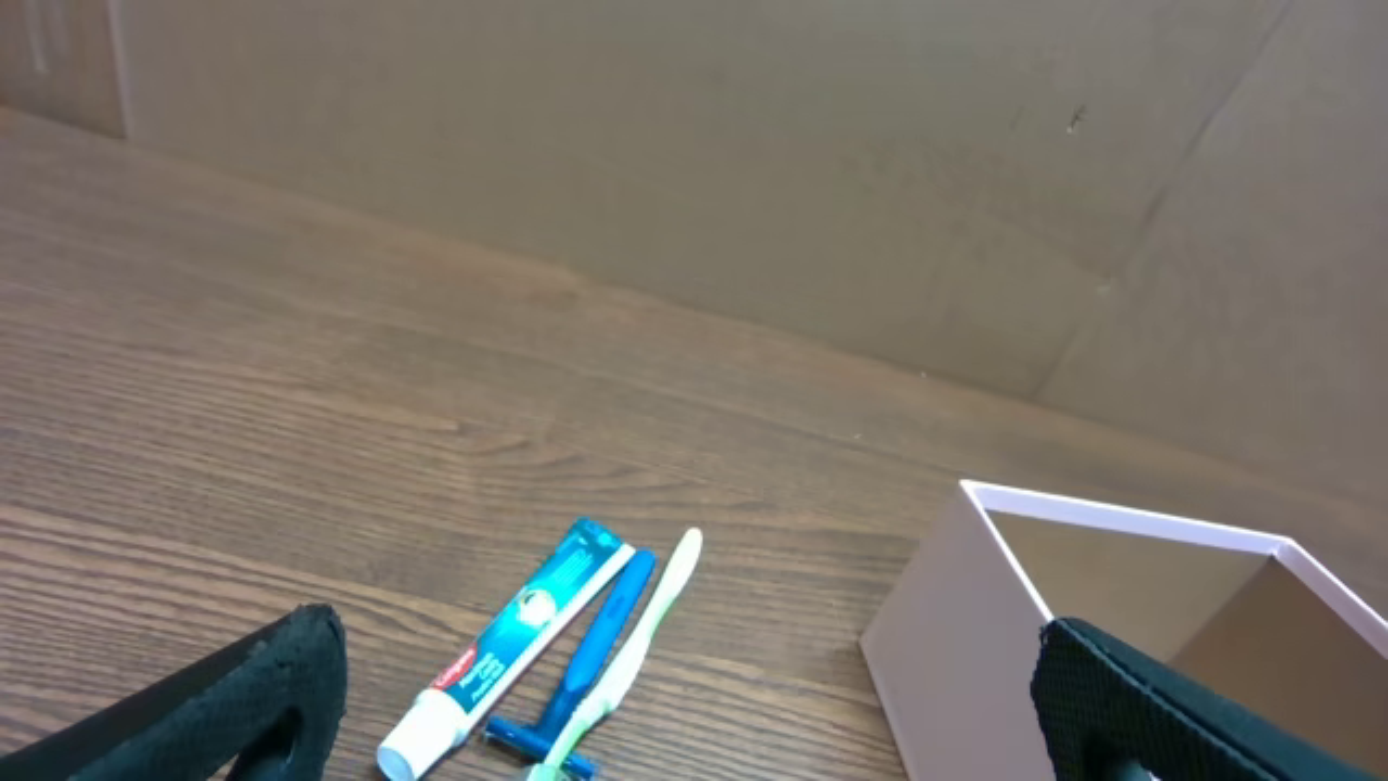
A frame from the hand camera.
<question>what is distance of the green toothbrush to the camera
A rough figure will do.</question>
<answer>0.27 m</answer>
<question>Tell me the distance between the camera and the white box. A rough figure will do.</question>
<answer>0.27 m</answer>
